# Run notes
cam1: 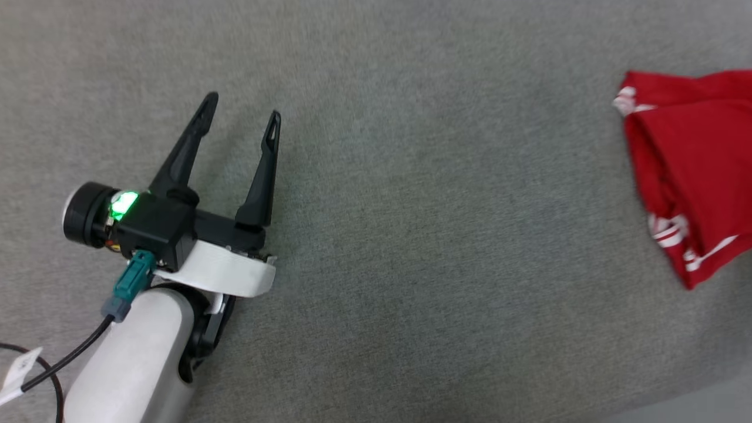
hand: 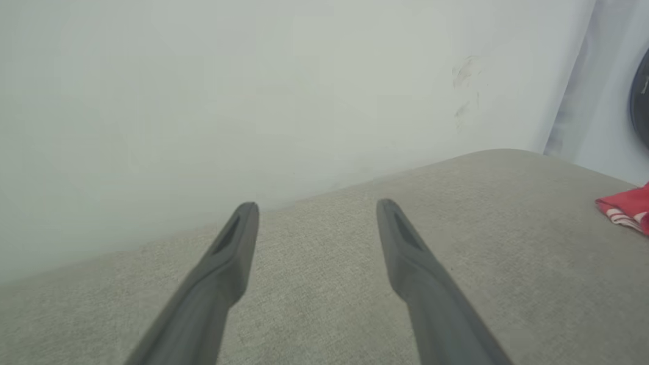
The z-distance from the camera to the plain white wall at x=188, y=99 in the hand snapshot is 41.8 centimeters.
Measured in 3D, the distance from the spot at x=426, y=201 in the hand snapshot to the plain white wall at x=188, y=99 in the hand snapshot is 34.3 centimeters.
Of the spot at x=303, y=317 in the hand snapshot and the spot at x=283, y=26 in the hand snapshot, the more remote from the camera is the spot at x=283, y=26 in the hand snapshot.
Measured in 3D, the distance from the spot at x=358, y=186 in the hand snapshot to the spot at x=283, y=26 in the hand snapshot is 26.0 centimeters.
